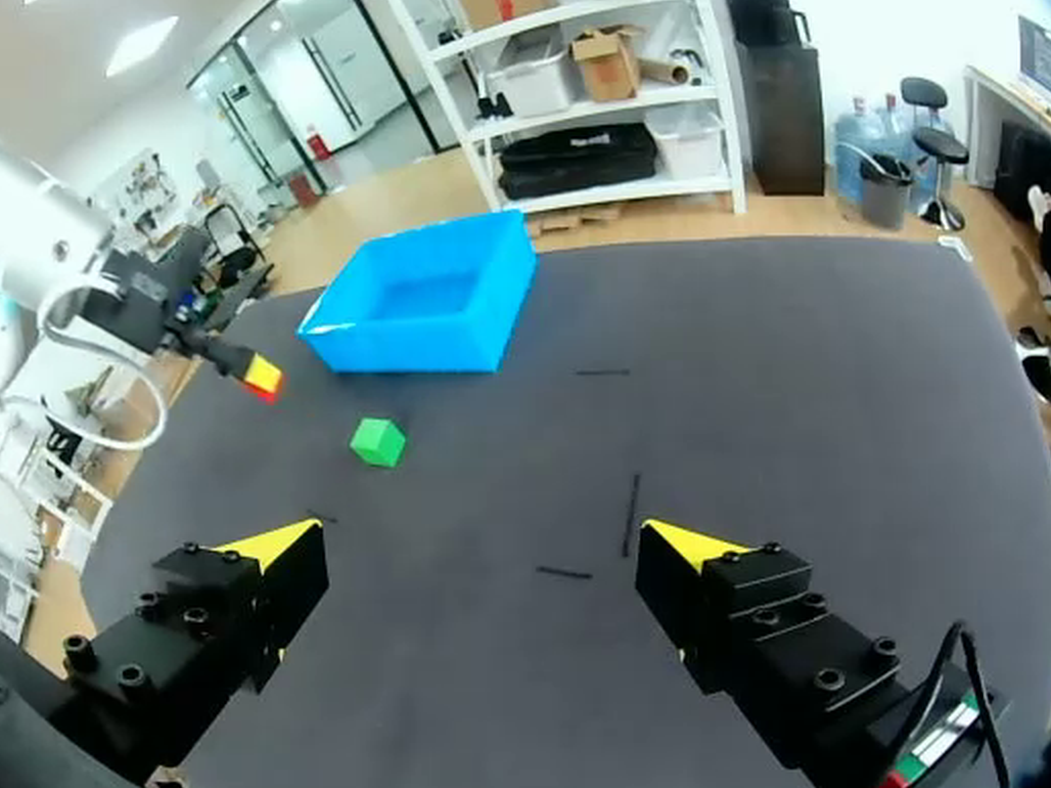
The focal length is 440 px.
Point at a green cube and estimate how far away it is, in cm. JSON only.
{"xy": [379, 439], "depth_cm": 35.2}
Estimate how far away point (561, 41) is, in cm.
133.3
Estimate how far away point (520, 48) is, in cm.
140.2
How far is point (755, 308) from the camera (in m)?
0.32
